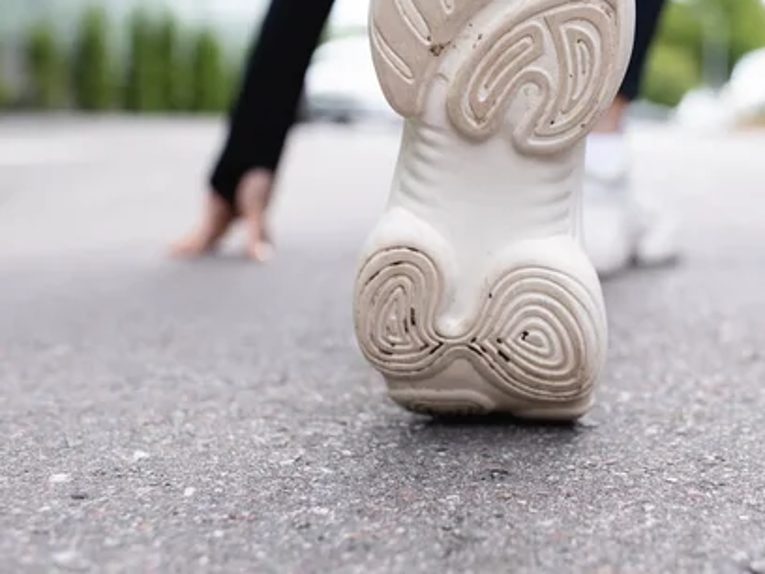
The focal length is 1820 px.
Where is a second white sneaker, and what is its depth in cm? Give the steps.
Position in the image: (623, 218)
Edges: (591, 137), (645, 265)
Size in pixels = √((645 − 591)² + (265 − 137)²) = 139 px
Physical size ≈ 12.0 cm
Distance from the camera = focal length × physical size / size in pixels = 1820 × 12.0 / 139 = 157.1 cm
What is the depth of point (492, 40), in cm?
131.0
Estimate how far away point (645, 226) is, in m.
1.628
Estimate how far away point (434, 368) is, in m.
1.316
